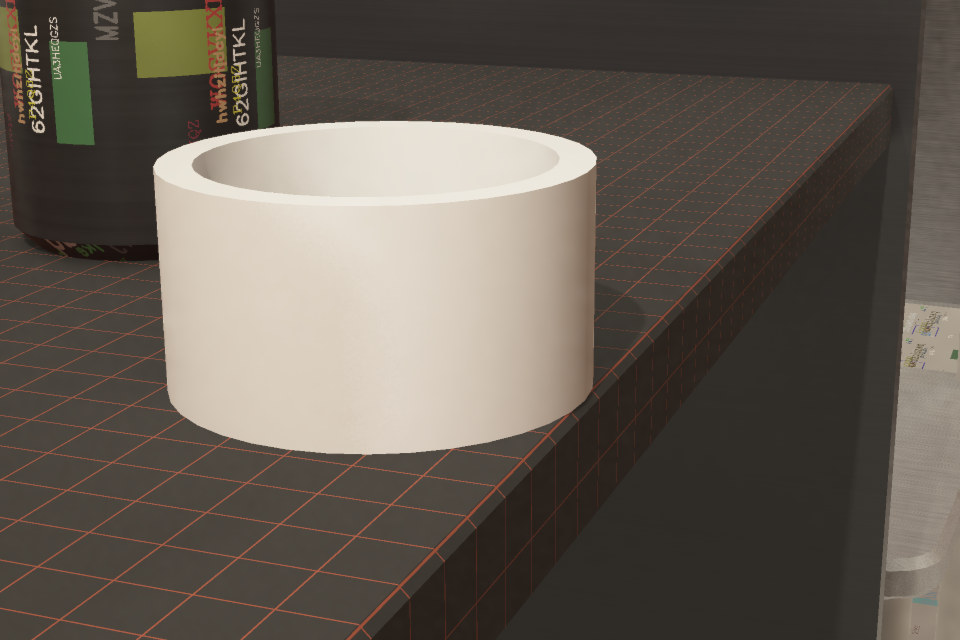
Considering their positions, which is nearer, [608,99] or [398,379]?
[398,379]

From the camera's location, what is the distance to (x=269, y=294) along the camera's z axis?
30.3 centimetres

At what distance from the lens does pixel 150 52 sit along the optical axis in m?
0.428

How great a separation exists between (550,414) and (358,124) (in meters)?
0.094

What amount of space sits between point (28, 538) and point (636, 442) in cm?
15.3

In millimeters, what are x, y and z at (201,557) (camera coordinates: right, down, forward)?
(-45, 39, 264)

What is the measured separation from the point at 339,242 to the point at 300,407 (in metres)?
0.034

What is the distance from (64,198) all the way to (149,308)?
57mm

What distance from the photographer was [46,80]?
1.421ft

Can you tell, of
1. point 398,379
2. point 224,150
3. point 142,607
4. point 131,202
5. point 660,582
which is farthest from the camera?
point 660,582

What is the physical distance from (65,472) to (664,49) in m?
0.542

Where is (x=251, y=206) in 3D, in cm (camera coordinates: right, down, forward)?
(-4.2, -2.1, 29.9)

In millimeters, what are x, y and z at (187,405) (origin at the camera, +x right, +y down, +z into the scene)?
(-59, 17, 326)

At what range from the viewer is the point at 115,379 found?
1.152 ft

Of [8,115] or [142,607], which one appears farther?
[8,115]

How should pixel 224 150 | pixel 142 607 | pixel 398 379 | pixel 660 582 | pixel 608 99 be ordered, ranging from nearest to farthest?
1. pixel 142 607
2. pixel 398 379
3. pixel 224 150
4. pixel 608 99
5. pixel 660 582

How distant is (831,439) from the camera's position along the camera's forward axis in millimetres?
814

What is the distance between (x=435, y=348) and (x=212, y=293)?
1.75 inches

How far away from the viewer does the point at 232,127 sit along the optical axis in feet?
1.462

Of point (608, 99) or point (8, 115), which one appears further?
point (608, 99)

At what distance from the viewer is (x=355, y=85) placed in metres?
0.762

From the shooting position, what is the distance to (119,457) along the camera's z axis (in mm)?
307

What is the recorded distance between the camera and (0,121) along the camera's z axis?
67.1 centimetres
